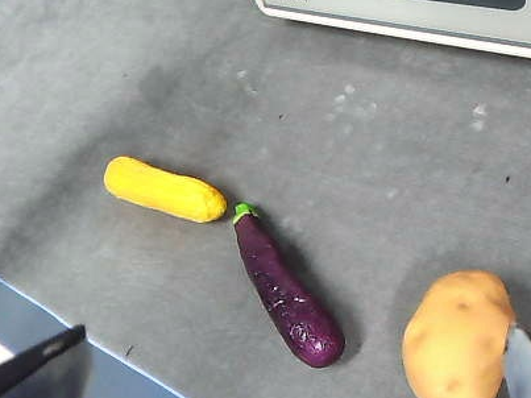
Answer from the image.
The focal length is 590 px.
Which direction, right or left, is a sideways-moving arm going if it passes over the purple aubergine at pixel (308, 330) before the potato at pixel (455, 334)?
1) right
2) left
1
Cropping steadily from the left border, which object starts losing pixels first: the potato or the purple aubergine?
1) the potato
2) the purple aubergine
2
